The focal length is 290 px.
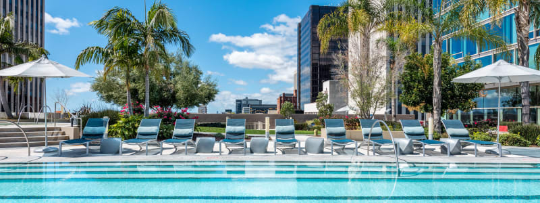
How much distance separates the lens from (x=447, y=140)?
8.30 metres

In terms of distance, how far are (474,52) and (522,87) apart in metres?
10.8

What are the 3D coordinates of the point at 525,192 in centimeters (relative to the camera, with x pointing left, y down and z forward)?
(-434, 154, 489)

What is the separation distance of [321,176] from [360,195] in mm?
1243

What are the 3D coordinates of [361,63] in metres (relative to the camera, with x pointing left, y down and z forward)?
(-4.57, -1.87, 14.40)

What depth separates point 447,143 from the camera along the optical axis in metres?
8.01

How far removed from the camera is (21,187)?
5.08 meters

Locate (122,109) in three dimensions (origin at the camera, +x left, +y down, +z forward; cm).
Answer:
(660, 35, 1290)

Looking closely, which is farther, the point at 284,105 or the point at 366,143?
the point at 284,105

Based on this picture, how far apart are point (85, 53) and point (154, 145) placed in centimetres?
519

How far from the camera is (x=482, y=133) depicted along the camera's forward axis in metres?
11.2

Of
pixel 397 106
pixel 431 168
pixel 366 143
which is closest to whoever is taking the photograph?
pixel 431 168

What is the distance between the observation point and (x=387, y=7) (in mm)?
12969

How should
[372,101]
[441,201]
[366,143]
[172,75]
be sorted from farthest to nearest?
[172,75], [372,101], [366,143], [441,201]

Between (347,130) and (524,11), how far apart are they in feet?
26.2

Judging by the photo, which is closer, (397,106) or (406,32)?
(406,32)

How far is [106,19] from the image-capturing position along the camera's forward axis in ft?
37.6

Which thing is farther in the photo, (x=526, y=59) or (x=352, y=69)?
(x=352, y=69)

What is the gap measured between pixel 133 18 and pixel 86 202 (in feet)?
30.6

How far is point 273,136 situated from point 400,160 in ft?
28.2

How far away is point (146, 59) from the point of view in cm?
1127

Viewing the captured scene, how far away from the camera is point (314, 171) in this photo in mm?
6281

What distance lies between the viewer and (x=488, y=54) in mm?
19234
